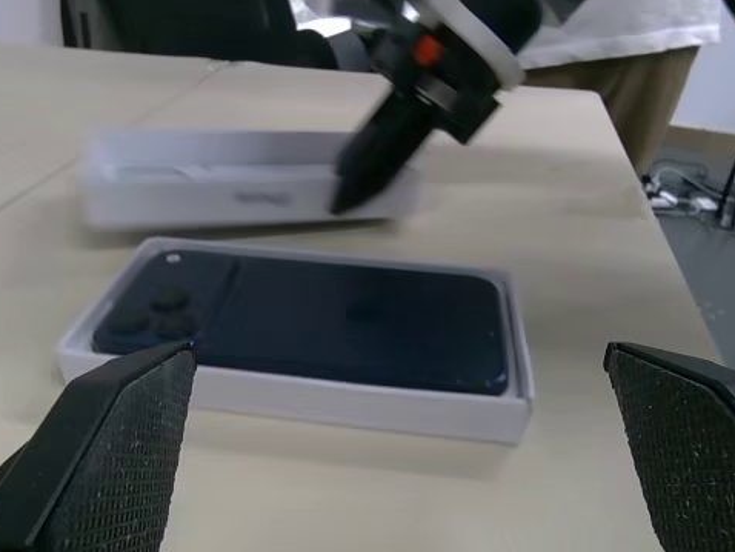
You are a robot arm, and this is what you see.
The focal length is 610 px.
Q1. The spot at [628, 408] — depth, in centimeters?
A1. The spot at [628, 408] sits about 9.8 centimeters away.

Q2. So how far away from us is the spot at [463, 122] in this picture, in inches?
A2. 11.6 inches.

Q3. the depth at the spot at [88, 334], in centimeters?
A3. Looks like 21.7 centimeters.

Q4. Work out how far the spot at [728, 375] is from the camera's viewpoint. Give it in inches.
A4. 3.1 inches from the camera.

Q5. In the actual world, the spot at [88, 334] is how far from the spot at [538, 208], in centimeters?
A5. Somewhere around 29.1 centimeters.

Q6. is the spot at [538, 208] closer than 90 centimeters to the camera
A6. yes

